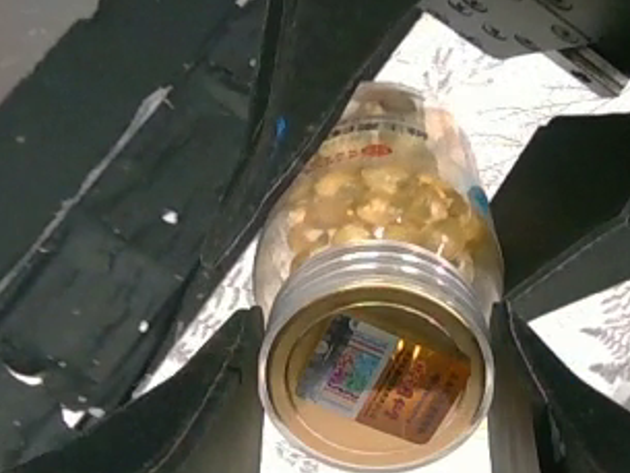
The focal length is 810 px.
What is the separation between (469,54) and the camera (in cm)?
42.6

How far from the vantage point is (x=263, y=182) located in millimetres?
164

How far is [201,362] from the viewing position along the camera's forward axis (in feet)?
0.39

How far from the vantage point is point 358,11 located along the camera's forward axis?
131 mm

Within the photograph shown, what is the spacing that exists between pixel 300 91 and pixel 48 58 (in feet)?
0.94

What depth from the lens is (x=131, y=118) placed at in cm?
39.5

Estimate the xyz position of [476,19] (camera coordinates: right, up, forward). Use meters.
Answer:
(0.036, 0.049, 0.180)

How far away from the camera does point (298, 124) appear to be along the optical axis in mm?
152

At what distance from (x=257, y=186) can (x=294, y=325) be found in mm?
40

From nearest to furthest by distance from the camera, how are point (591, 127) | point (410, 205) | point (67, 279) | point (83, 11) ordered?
point (410, 205) < point (591, 127) < point (67, 279) < point (83, 11)

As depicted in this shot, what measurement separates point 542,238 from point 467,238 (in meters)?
0.03

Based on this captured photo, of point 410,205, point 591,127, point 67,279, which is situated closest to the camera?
point 410,205

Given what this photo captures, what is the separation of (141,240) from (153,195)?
0.88 inches

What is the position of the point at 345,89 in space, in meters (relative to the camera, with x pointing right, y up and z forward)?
(0.006, 0.026, 0.145)

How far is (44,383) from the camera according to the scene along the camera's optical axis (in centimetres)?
36.6

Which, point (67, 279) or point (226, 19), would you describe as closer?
point (67, 279)

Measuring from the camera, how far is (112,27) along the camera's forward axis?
0.41 meters

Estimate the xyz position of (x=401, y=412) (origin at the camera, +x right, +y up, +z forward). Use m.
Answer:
(0.015, -0.030, 0.137)

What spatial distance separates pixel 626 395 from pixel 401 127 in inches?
10.92

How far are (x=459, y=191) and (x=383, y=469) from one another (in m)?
0.06

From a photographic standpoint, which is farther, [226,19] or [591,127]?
[226,19]

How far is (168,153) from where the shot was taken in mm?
395
